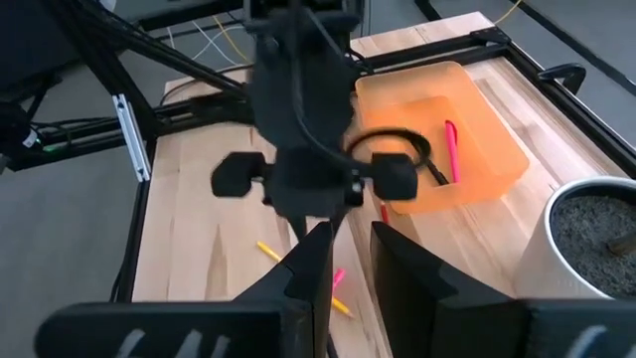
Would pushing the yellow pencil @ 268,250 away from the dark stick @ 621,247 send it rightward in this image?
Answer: no
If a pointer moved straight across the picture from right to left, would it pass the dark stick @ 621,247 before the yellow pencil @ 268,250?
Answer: yes
